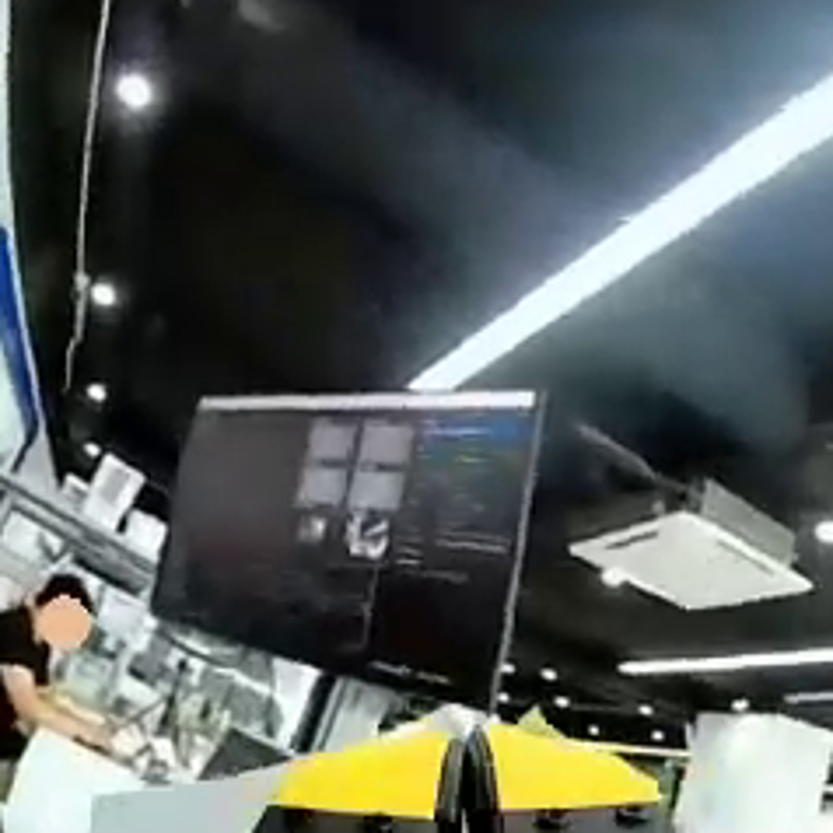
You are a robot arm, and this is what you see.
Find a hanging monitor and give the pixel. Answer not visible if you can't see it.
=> (x=358, y=530)
